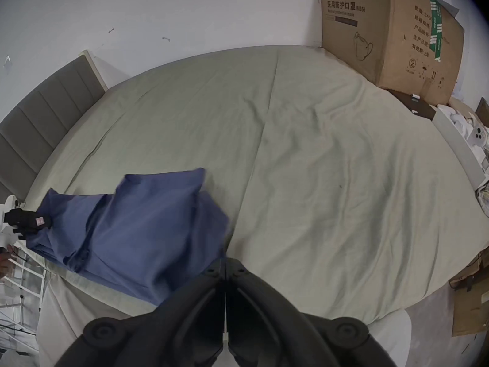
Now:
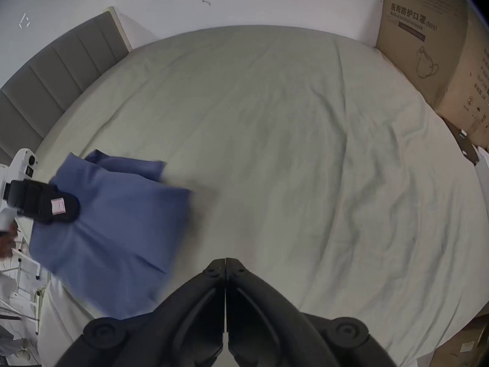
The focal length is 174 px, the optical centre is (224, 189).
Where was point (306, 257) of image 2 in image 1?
[228, 212]
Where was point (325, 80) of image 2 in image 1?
[257, 88]
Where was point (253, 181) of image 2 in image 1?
[190, 170]
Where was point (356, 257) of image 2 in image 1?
[274, 207]
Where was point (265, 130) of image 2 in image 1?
[201, 136]
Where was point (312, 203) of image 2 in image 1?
[232, 176]
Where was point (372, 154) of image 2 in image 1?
[290, 132]
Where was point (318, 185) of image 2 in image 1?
[237, 163]
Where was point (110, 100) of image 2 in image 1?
[93, 135]
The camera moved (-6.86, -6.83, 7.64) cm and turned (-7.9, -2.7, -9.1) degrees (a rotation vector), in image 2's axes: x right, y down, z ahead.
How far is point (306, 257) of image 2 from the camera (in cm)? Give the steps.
Match in image 1: (228, 212)
Lens distortion: too large to triangulate
Depth by eye ≈ 15.5 cm
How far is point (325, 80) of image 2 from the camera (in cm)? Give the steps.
Match in image 1: (257, 88)
Lens distortion: too large to triangulate
Depth by eye ≈ 28.8 cm
